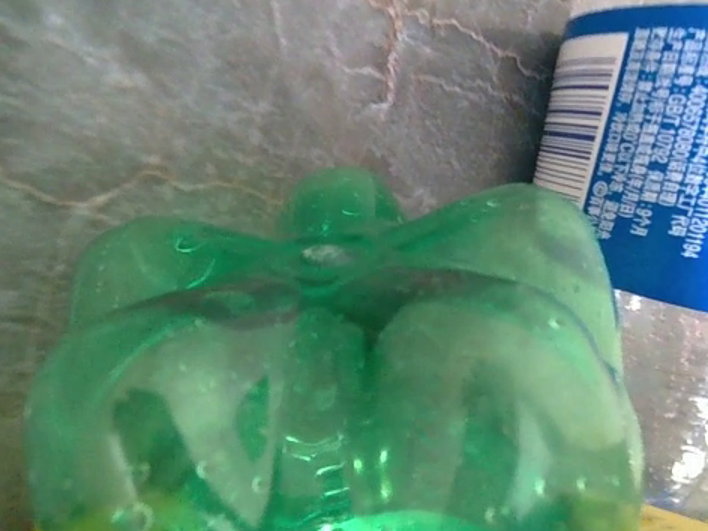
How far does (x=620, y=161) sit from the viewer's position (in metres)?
0.089

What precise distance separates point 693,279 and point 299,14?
0.226ft

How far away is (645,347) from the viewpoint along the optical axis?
8.9 centimetres

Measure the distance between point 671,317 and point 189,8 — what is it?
80mm

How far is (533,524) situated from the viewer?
6.0cm

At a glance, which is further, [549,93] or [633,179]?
[549,93]

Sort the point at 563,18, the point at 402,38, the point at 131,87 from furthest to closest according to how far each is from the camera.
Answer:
the point at 563,18 > the point at 402,38 > the point at 131,87

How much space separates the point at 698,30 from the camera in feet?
0.264

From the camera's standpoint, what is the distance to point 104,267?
0.249 ft

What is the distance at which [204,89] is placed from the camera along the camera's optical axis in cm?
8.1

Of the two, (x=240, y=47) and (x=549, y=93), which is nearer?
(x=240, y=47)

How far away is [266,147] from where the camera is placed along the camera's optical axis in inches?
3.47

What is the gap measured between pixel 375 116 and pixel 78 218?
4.8cm

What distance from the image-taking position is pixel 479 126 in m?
0.112

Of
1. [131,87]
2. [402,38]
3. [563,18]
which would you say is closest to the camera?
[131,87]

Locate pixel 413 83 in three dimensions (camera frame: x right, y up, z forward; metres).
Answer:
(0.010, 0.031, 0.101)

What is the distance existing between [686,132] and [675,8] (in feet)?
0.057

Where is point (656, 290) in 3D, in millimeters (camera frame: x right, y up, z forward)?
(46, -4, 87)

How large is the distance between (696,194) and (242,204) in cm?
6.5

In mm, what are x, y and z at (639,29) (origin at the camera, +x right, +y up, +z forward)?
(42, 35, 87)

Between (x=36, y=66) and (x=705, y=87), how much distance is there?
8.5 centimetres

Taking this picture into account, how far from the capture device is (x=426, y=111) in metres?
0.104
